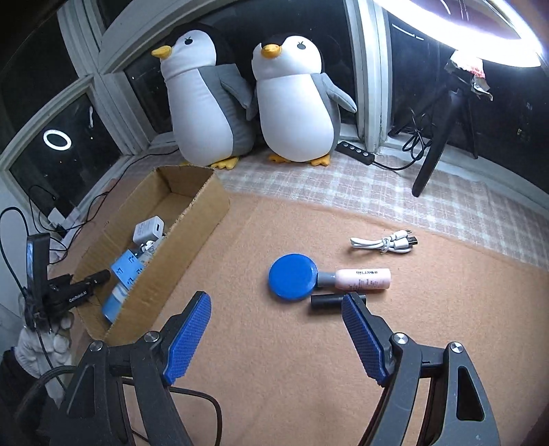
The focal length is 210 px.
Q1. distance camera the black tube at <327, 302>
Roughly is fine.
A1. 18 cm

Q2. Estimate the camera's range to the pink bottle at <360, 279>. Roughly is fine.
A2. 18 cm

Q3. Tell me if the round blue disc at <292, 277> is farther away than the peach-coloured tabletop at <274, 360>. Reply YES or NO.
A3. YES

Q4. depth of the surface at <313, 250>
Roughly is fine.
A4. 23 cm

